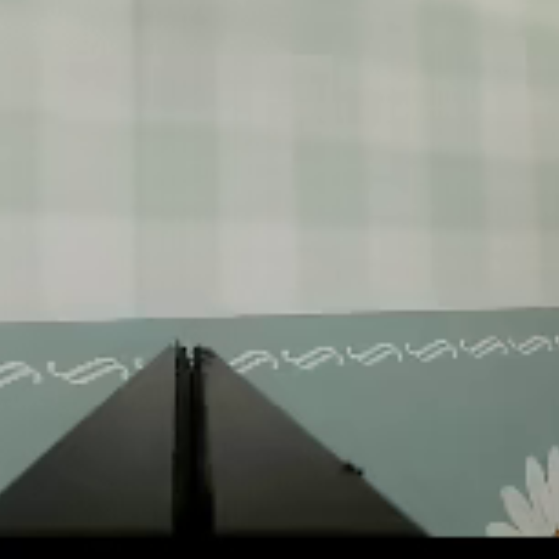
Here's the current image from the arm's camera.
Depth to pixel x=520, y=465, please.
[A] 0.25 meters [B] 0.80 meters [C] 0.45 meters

C

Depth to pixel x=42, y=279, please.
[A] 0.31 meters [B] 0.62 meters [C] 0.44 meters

A

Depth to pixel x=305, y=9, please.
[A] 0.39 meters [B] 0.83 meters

A

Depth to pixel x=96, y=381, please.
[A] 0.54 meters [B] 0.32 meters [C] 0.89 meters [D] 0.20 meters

B

